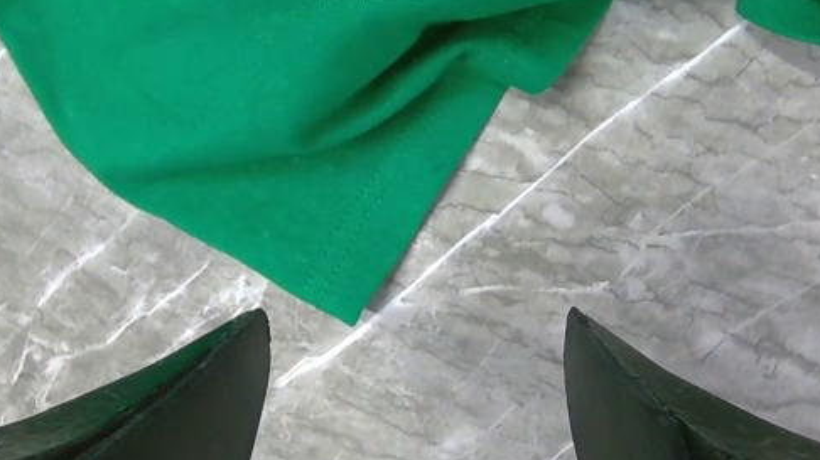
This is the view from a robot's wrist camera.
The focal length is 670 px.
left or right of the gripper, the green cloth seen at x=272, y=39? Left
Compute the depth of the green cloth seen at x=272, y=39 in camera coordinates. 0.170 meters
